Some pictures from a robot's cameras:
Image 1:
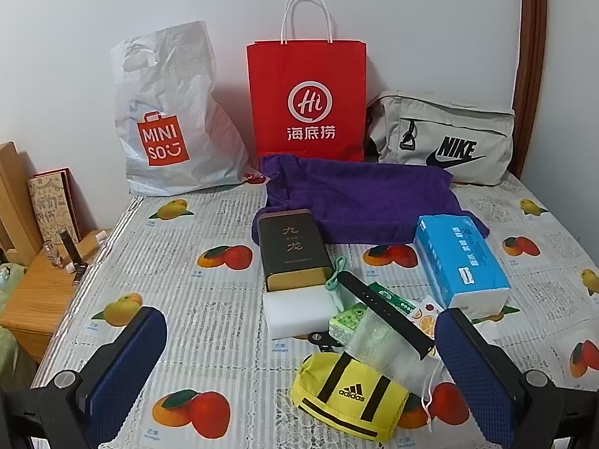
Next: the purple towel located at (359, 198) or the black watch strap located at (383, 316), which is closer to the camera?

The black watch strap

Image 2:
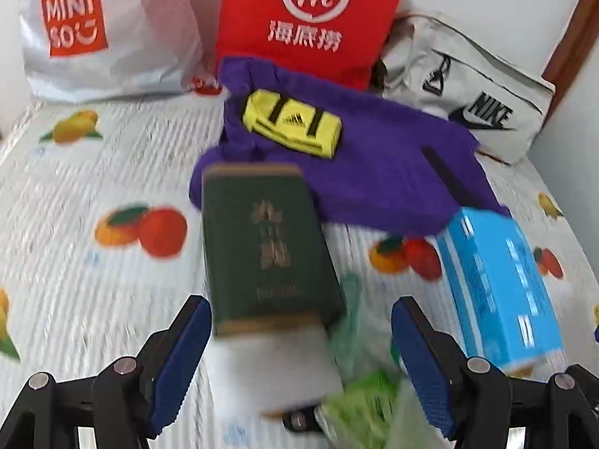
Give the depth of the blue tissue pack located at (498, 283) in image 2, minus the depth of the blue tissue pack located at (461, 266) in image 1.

-4.9 inches

